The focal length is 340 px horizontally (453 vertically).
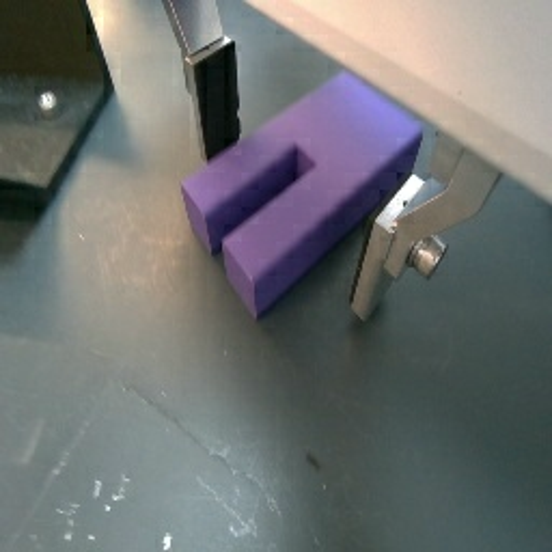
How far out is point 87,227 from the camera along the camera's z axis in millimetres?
162

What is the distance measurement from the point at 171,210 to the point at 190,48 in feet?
0.181

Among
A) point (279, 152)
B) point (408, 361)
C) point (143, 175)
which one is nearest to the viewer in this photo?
point (408, 361)

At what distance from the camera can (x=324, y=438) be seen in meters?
0.114

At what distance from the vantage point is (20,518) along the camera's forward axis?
10.7cm

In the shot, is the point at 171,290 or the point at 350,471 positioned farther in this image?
the point at 171,290

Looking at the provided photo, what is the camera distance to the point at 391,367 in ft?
0.409

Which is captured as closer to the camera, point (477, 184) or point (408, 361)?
point (477, 184)

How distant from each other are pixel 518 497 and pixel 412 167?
0.111 m

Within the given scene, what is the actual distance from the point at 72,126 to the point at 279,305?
144mm

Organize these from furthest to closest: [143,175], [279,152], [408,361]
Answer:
[143,175] → [279,152] → [408,361]

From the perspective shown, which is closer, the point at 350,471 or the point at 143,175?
the point at 350,471

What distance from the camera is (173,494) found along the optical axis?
108mm

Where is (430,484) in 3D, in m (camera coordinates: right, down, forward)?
(0.051, 0.050, 0.107)

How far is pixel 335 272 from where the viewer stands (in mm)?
145

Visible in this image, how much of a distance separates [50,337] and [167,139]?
0.099m

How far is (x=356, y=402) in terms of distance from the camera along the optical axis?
0.392 ft

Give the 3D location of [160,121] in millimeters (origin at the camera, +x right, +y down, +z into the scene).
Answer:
(-64, -68, 197)

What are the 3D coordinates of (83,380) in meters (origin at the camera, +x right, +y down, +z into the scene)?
(-0.071, 0.030, 0.127)

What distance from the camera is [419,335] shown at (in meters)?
0.130

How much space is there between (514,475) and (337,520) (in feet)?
0.191

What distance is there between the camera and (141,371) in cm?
12.7

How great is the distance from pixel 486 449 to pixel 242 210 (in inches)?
4.43
